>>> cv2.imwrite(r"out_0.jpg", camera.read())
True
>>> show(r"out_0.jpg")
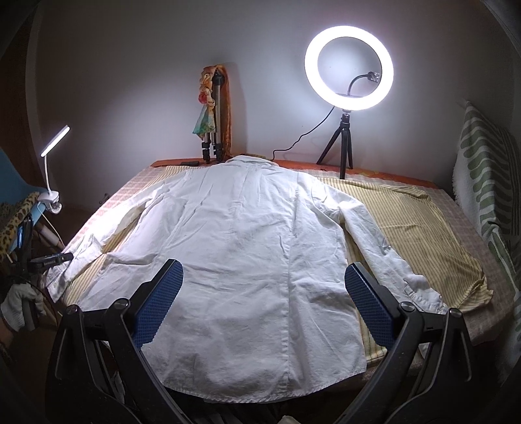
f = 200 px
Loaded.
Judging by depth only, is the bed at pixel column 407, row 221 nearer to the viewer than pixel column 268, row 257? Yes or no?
no

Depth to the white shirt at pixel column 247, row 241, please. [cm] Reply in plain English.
Relative to the camera, the white shirt at pixel column 247, row 241 sits at a depth of 36.2 cm.

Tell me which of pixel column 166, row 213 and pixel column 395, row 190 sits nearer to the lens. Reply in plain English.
Comparing pixel column 166, row 213 and pixel column 395, row 190, the smaller distance from the camera belongs to pixel column 166, row 213.

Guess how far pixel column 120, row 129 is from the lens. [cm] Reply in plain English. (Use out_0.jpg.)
Relative to the camera, pixel column 120, row 129 sits at a depth of 68.5 cm.

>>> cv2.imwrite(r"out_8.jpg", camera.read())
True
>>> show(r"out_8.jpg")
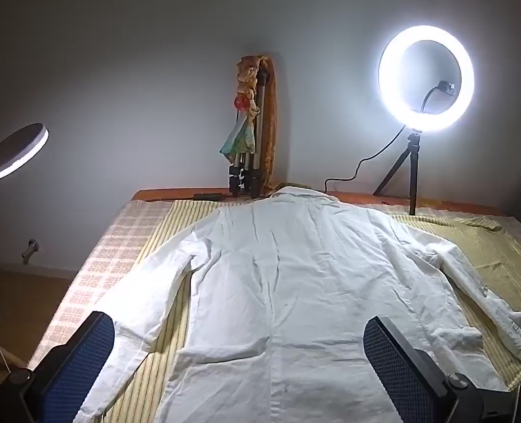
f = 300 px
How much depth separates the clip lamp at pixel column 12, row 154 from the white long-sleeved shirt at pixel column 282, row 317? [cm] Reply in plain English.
The distance from the camera to the white long-sleeved shirt at pixel column 282, row 317 exceeds that to the clip lamp at pixel column 12, row 154 by 14.2 cm.

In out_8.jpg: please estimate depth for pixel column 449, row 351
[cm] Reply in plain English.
From where the picture was taken, pixel column 449, row 351 is about 32.4 cm away.

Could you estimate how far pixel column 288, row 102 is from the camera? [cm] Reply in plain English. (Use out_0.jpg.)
Pixel column 288, row 102 sits 57.0 cm from the camera.

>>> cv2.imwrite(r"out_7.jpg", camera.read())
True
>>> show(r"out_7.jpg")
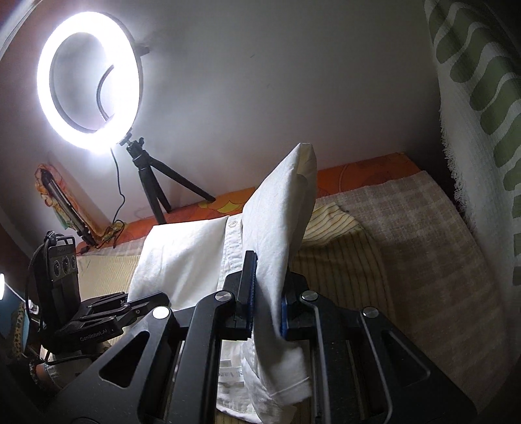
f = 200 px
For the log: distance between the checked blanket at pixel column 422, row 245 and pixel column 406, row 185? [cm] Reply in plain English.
The distance of the checked blanket at pixel column 422, row 245 from pixel column 406, row 185 is about 11.7 cm.

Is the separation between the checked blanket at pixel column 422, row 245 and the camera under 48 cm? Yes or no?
yes

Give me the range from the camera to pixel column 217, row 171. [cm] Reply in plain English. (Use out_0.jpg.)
The camera sees pixel column 217, row 171 at a depth of 57.9 cm.

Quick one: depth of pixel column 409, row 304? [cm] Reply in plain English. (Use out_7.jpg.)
By my estimate, pixel column 409, row 304 is 15.7 cm from the camera.

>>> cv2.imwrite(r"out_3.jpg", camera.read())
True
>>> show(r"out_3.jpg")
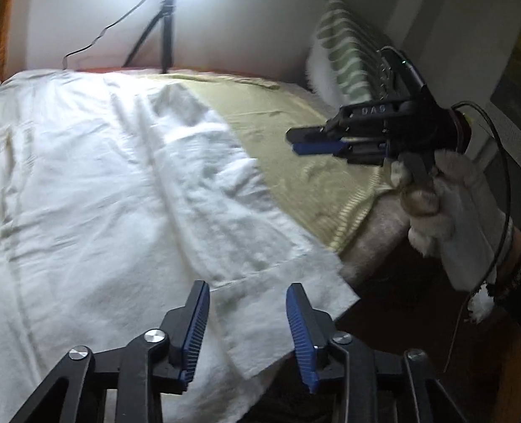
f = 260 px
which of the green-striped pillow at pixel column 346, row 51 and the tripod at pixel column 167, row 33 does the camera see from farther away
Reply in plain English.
From the camera's viewpoint, the farther of the green-striped pillow at pixel column 346, row 51 and the tripod at pixel column 167, row 33 is the green-striped pillow.

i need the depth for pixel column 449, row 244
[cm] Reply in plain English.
Pixel column 449, row 244 is at a depth of 18.4 cm.

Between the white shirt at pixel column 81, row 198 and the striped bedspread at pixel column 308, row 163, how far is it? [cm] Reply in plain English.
The vector from the striped bedspread at pixel column 308, row 163 to the white shirt at pixel column 81, row 198 has a length of 29.5 cm.

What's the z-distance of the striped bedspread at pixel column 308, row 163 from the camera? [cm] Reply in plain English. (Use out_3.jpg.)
The striped bedspread at pixel column 308, row 163 sits 36.8 cm from the camera.

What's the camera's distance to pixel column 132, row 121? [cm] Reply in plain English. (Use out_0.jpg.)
Pixel column 132, row 121 is at a depth of 65.8 cm.

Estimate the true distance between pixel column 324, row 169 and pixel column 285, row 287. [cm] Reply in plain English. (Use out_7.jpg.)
Pixel column 324, row 169 and pixel column 285, row 287 sit about 33.8 cm from each other.

